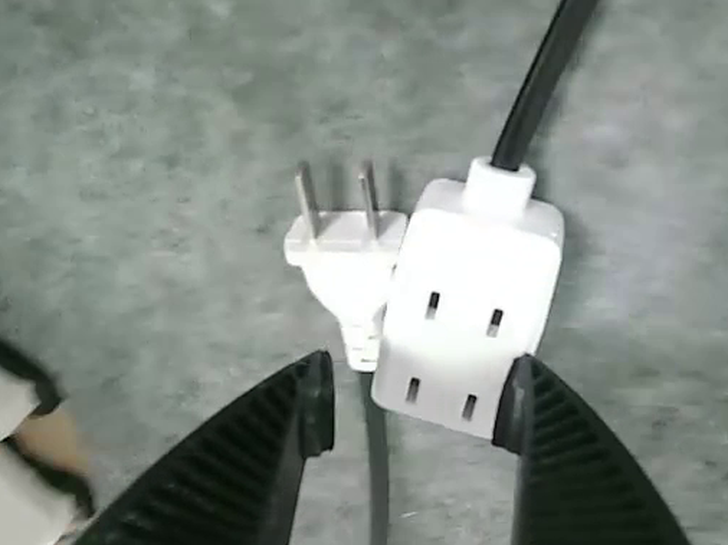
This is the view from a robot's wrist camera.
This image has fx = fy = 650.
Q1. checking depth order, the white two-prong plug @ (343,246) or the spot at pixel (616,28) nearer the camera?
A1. the spot at pixel (616,28)

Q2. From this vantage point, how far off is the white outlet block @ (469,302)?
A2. approx. 125 millimetres

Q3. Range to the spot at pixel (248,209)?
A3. approx. 144 millimetres

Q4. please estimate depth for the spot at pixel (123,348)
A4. approx. 180 millimetres

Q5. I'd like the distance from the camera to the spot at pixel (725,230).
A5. approx. 120 millimetres

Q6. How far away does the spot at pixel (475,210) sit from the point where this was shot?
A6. approx. 119 millimetres

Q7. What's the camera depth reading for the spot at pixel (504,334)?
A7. approx. 126 millimetres

